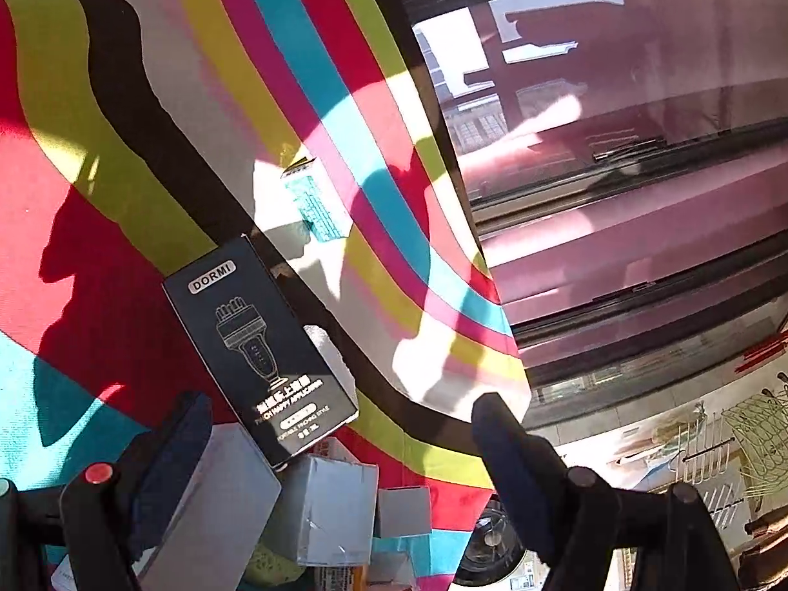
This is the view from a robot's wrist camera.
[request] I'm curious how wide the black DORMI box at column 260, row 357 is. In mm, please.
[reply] 35 mm
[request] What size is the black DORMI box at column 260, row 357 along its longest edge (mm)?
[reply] 75 mm
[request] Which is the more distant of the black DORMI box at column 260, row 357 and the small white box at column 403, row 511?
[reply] the small white box
